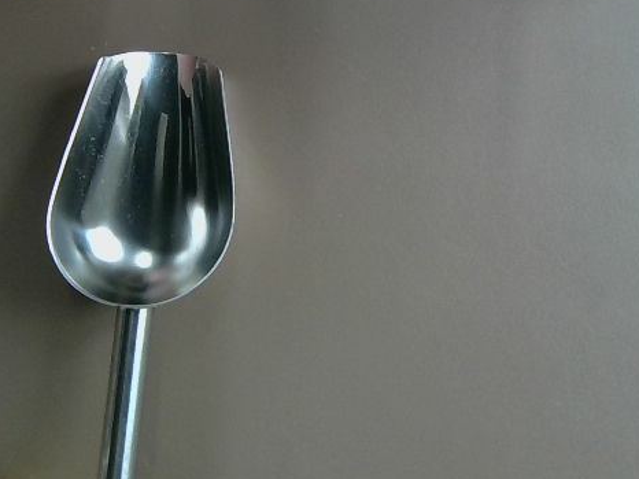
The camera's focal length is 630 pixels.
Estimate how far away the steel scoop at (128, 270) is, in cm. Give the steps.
True size ≈ 7.8 cm
Edges: (49, 244), (189, 291)
Size in pixels = √((189 − 49)² + (291 − 244)²) = 148 px
Distance = focal length × true size ÷ size in pixels = 630 × 7.8 ÷ 148 = 33.2 cm
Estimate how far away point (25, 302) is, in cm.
37.4
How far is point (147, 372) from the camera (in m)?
0.38
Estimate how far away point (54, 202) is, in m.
0.34
